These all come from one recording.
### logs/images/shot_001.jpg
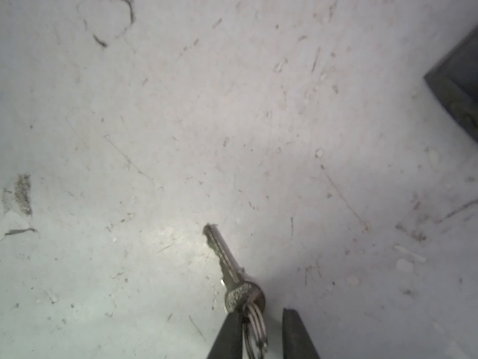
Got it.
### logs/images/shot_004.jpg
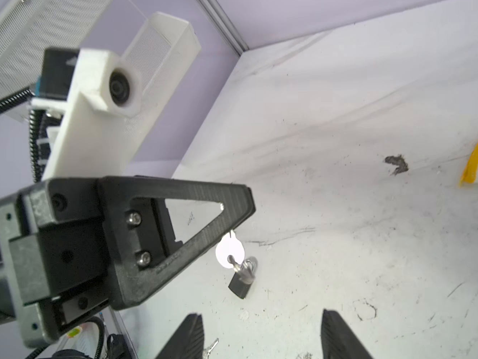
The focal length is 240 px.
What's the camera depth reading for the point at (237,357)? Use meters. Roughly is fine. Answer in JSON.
{"estimate_m": 0.32}
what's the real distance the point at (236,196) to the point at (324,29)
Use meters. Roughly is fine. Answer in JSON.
{"estimate_m": 0.56}
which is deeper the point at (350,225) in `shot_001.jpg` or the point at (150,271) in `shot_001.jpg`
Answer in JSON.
{"estimate": "point at (150,271) in `shot_001.jpg`"}
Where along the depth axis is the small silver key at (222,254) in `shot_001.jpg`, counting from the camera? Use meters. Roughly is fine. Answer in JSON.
{"estimate_m": 0.10}
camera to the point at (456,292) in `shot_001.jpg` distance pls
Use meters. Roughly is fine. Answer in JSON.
{"estimate_m": 0.08}
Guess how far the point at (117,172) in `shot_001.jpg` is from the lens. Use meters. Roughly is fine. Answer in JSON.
{"estimate_m": 0.11}
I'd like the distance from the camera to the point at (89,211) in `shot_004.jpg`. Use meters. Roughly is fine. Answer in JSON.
{"estimate_m": 0.13}
